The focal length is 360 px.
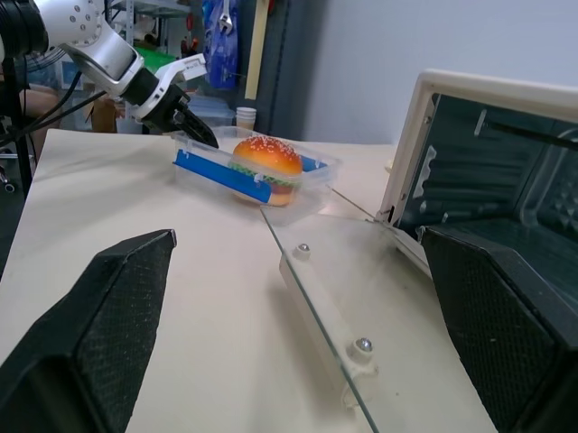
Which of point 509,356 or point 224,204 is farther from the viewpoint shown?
point 224,204

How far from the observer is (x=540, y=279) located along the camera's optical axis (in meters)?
0.066

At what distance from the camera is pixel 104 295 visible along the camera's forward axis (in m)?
0.064

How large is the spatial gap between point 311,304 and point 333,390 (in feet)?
0.180

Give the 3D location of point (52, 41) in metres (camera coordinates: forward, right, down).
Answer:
(0.349, -0.228, -0.172)

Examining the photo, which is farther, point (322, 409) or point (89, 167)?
point (89, 167)

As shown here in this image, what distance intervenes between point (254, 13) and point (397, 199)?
0.907 metres

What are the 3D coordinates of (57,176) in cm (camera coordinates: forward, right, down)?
(42.7, -27.4, -4.7)

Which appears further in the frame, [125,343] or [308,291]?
[308,291]

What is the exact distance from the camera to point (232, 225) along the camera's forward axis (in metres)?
0.406

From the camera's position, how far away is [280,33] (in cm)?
101.5

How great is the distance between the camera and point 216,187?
1.548 ft

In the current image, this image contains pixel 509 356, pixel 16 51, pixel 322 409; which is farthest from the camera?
pixel 16 51

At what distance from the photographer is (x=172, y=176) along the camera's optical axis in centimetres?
49.8

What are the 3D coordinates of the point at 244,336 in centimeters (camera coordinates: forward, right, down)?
(25.2, -2.8, 8.6)

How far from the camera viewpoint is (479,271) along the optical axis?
0.244 feet

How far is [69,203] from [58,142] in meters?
0.227

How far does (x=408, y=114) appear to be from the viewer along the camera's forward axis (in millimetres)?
341

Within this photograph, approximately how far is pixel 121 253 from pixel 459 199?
1.277ft

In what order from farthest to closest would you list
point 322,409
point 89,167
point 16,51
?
point 89,167
point 16,51
point 322,409

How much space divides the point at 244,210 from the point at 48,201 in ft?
0.695

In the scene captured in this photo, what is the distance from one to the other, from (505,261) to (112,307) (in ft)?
0.251

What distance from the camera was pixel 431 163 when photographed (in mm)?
353
